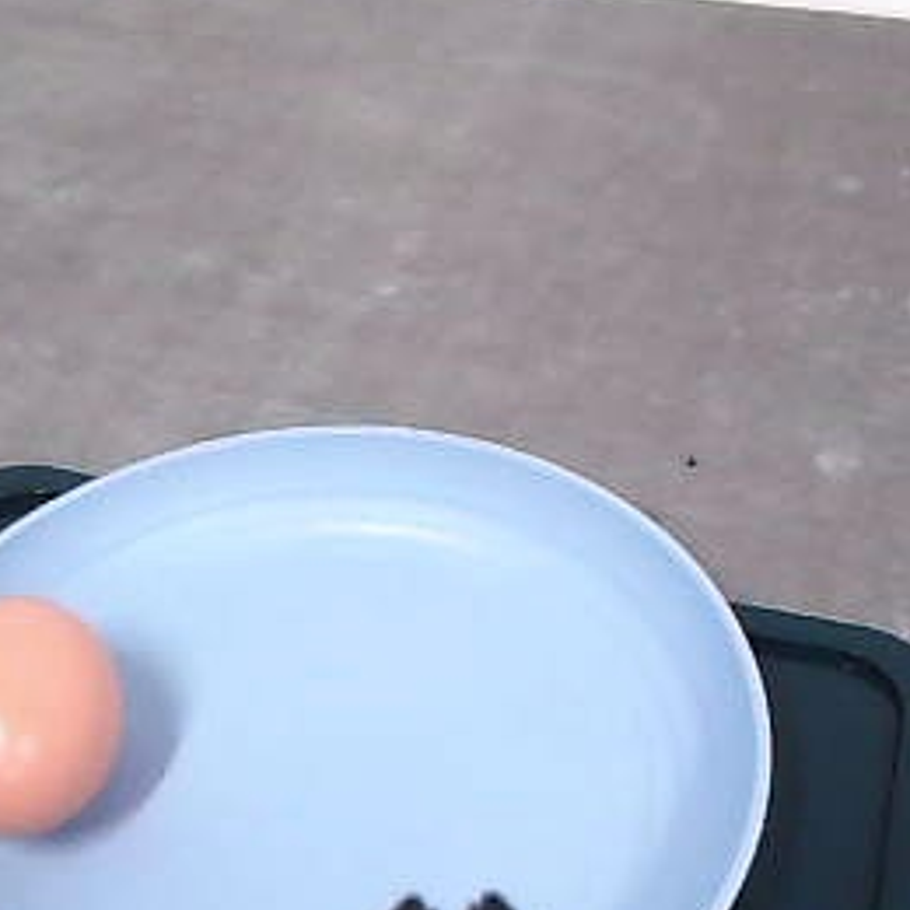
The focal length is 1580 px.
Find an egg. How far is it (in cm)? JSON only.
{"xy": [15, 715], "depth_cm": 32.4}
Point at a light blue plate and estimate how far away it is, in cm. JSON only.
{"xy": [421, 670], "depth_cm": 37.5}
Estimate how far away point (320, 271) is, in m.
0.514
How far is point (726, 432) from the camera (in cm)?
45.4
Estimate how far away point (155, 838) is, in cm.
34.3
